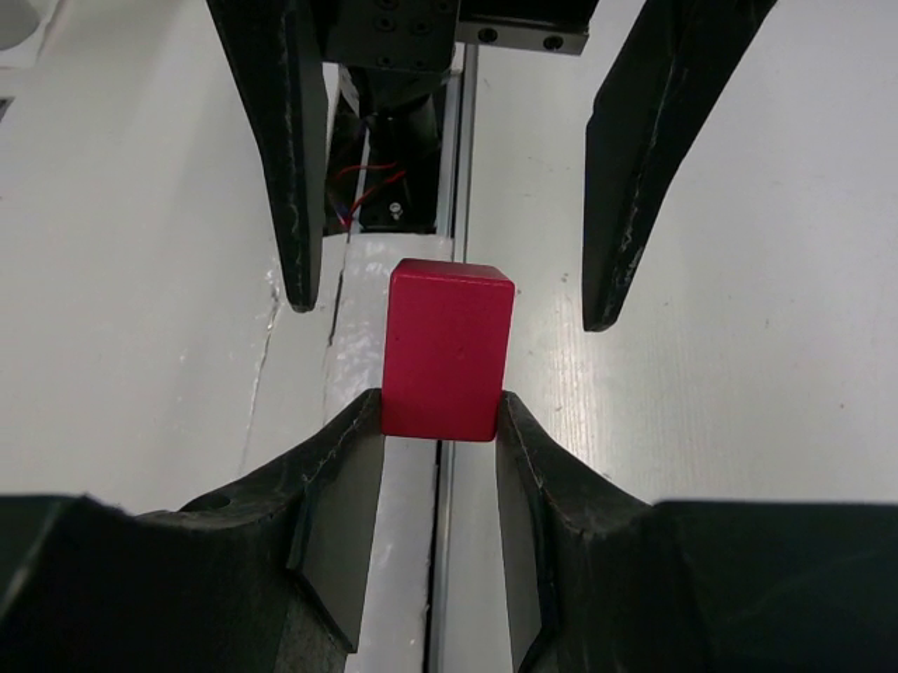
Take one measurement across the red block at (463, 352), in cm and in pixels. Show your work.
Physical size ≈ 3.0 cm
Edges: (386, 345), (506, 356)
Apparent size = √((506 - 386)² + (356 - 345)²) = 121 px
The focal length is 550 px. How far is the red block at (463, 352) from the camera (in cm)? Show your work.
Depth = focal length · physical size / apparent size = 550 · 3.0 / 121 = 13.6 cm
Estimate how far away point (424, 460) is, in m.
0.406
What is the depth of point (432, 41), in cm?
15.8
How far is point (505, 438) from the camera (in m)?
0.114
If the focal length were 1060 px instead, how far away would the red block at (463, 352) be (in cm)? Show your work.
Depth = focal length · physical size / apparent size = 1060 · 3.0 / 121 = 26.3 cm
